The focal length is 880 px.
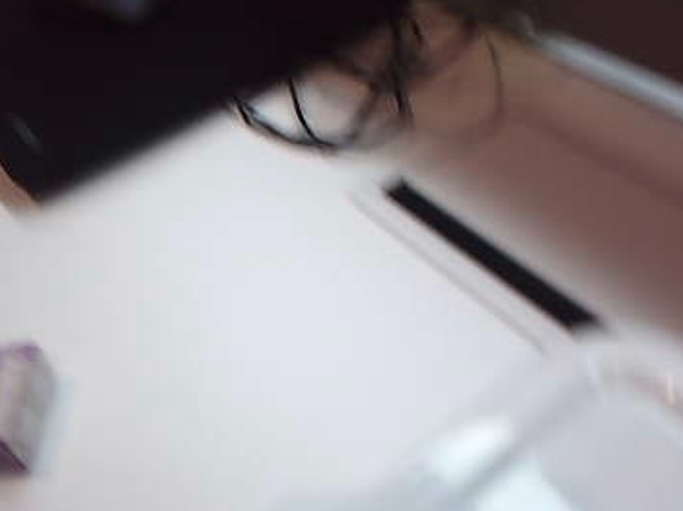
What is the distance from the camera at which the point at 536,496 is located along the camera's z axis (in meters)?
0.323

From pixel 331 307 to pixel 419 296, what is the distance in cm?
4.0

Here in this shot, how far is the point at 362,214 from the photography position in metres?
0.459

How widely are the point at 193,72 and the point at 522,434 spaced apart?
317mm

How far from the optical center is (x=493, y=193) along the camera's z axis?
0.454 meters

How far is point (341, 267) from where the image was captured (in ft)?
1.412

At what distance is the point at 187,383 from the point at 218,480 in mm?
57

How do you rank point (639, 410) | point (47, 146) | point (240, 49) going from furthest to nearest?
point (240, 49) → point (47, 146) → point (639, 410)

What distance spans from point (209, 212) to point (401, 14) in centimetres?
20.8

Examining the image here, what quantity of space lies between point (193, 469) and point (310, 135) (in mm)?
229

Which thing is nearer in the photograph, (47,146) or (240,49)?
(47,146)

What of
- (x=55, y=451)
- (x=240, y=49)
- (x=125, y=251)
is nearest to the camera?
(x=55, y=451)

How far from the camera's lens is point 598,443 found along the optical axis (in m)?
0.336

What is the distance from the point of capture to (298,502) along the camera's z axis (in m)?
0.335

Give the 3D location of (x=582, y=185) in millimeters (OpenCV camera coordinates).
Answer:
(117, -33, 448)

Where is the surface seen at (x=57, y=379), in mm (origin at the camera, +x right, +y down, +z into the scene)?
(-132, 58, 402)

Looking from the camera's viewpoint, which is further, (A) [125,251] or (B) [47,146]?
(B) [47,146]

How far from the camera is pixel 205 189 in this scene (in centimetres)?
49.6

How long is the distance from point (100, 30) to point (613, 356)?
414 millimetres

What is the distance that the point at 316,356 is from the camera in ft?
1.276

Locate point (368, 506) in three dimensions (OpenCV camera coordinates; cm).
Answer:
(1.0, 9.5, 32.9)

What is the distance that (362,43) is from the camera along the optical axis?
1.912 feet

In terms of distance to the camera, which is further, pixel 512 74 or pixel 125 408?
pixel 512 74
